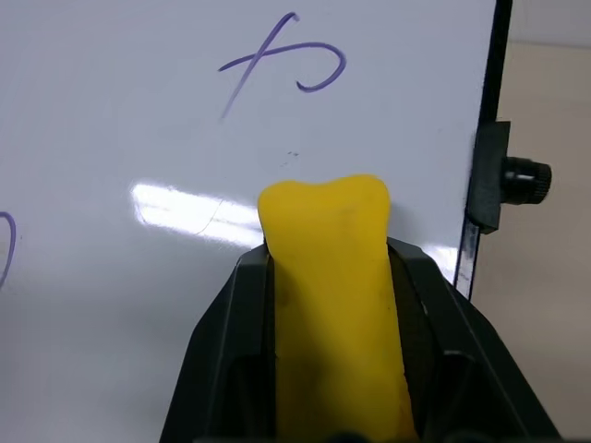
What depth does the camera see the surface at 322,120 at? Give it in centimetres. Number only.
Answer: 12.8
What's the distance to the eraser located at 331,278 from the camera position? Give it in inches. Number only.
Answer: 3.5
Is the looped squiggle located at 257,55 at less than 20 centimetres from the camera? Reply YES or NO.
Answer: YES
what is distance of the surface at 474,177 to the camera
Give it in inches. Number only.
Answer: 4.4
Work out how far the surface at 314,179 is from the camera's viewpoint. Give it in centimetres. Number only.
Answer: 12.2
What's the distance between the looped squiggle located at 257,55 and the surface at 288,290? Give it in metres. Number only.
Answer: 0.094
